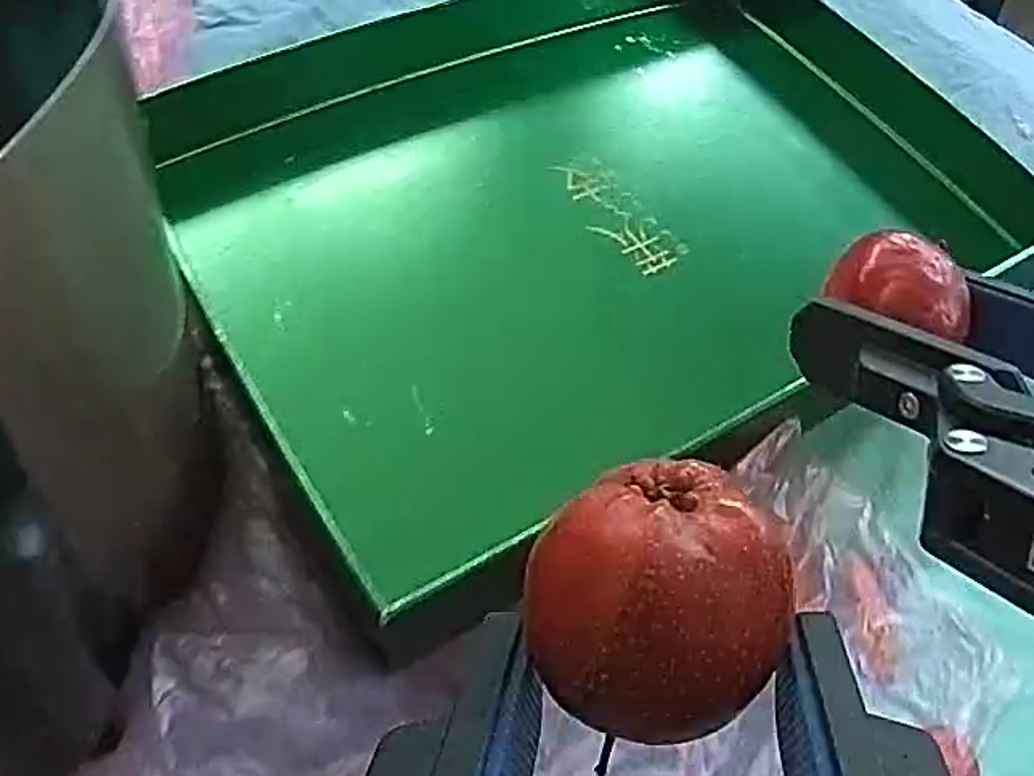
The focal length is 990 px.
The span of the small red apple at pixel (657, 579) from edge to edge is 32 mm.
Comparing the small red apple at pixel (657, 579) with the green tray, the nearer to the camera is the small red apple.
